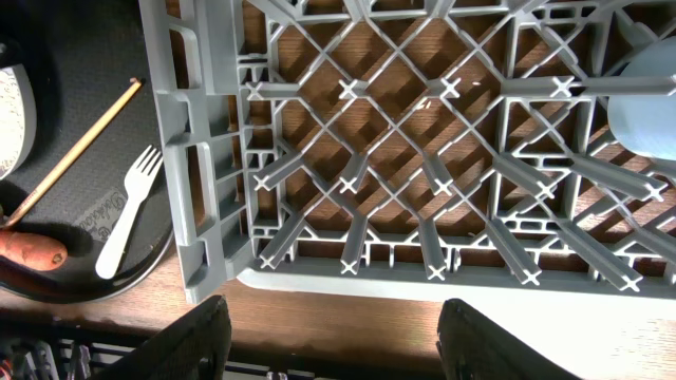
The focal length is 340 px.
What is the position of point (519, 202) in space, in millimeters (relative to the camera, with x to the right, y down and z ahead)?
(153, 11, 283)

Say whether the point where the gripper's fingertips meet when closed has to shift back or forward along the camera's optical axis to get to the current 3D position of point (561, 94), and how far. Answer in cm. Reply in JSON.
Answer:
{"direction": "forward", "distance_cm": 8.6}

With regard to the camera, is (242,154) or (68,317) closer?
(242,154)

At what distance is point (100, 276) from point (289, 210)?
233mm

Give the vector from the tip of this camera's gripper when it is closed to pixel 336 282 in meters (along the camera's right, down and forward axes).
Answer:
(0.001, 0.046, 0.203)

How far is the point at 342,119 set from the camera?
0.29 metres

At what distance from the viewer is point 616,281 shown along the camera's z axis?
0.20 metres

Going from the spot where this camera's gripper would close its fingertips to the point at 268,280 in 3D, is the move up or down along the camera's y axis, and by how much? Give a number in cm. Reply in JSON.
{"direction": "down", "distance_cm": 4.6}

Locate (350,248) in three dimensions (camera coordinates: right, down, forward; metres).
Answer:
(0.011, 0.042, 0.244)

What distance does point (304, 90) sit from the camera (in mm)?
285

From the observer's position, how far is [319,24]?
26.8 cm

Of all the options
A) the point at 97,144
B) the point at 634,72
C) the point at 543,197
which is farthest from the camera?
the point at 97,144

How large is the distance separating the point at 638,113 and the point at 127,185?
413 millimetres

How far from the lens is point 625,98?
0.715 ft

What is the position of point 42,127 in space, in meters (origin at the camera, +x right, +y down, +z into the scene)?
(-0.289, -0.062, 0.335)

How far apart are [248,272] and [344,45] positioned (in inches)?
8.19

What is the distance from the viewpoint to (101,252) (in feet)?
1.19

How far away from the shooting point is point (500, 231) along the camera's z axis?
266mm

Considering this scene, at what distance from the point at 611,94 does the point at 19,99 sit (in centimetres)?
48.2

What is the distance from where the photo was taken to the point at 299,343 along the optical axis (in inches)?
14.19

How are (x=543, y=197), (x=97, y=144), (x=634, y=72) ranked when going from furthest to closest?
(x=97, y=144), (x=543, y=197), (x=634, y=72)

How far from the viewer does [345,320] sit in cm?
34.3

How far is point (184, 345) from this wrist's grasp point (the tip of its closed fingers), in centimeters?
4.0

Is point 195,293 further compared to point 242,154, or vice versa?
point 242,154

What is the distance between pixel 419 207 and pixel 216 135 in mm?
178

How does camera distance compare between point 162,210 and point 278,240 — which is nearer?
point 278,240

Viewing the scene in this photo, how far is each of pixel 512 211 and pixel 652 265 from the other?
0.400 feet
